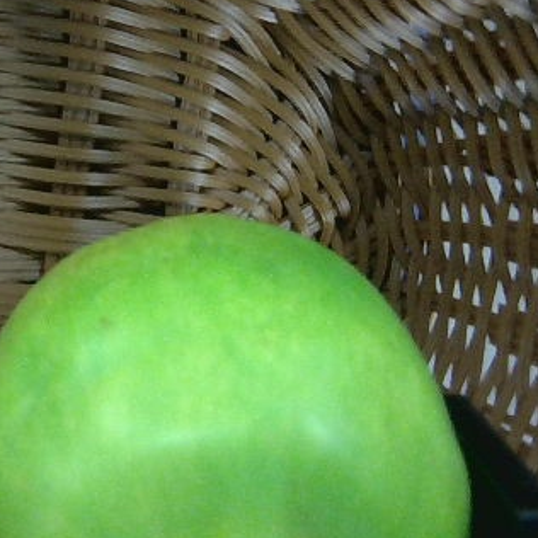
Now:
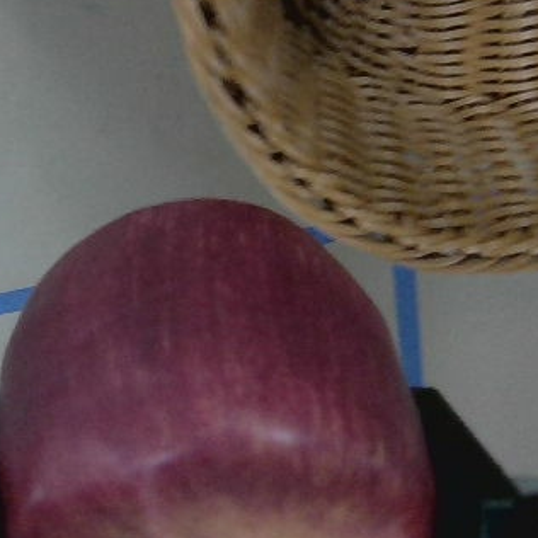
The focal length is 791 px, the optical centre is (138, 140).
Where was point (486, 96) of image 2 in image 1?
out of view
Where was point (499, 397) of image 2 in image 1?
out of view
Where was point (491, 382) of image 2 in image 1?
out of view
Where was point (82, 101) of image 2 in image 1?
out of view
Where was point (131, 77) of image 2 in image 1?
out of view
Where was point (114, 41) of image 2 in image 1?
out of view
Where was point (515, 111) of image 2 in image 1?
out of view
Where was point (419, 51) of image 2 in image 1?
out of view
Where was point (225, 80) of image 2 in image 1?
out of view
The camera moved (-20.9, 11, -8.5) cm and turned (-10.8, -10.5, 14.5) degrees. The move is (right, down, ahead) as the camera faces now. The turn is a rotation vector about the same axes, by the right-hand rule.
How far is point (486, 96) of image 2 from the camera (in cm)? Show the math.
Match in image 1: out of view, so can't triangulate
Depth by eye ≈ 30.0 cm
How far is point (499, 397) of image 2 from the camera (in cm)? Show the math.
Match in image 1: out of view, so can't triangulate
Depth by eye ≈ 36.6 cm
